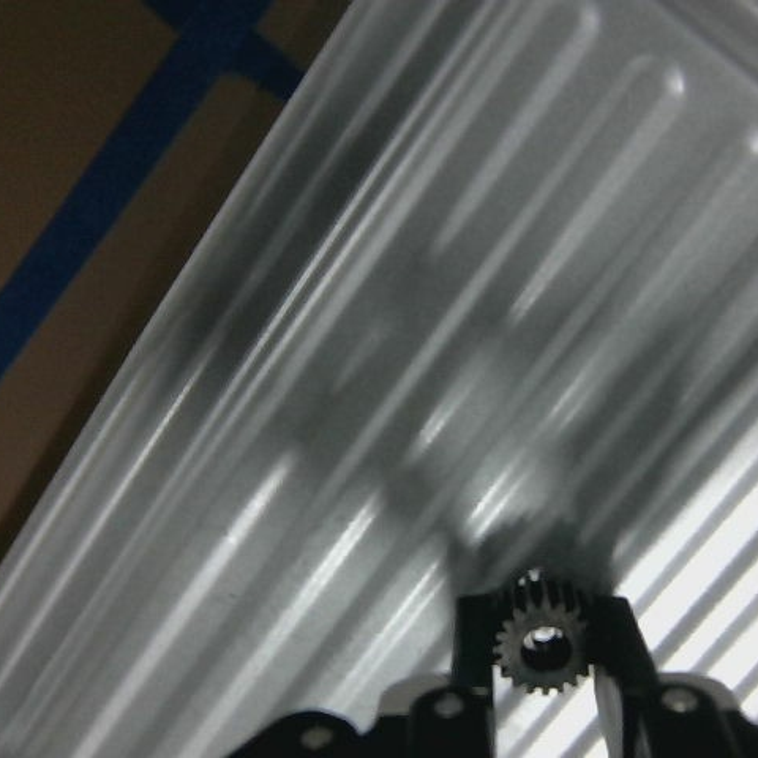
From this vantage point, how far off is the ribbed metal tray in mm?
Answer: Somewhere near 145 millimetres.
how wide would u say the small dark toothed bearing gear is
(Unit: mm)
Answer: roughly 17 millimetres
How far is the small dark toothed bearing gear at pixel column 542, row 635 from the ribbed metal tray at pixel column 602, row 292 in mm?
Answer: Looks like 70 millimetres.
